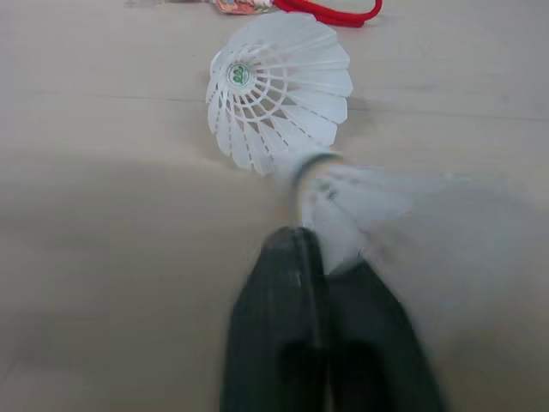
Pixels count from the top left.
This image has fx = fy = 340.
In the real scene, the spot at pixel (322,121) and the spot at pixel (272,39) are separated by 43 mm, point to point.
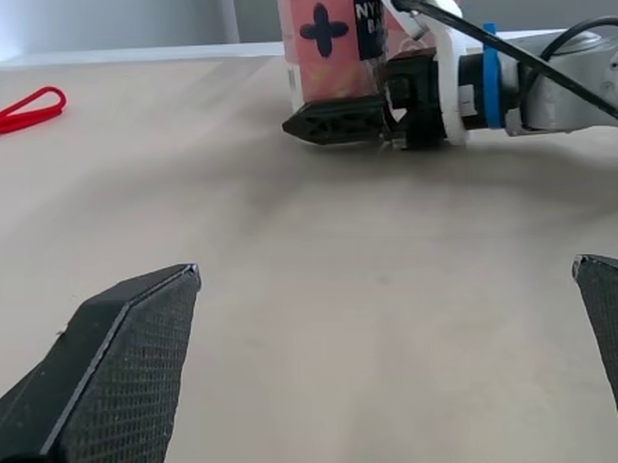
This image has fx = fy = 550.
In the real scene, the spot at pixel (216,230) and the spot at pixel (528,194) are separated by 182 mm, point to point.
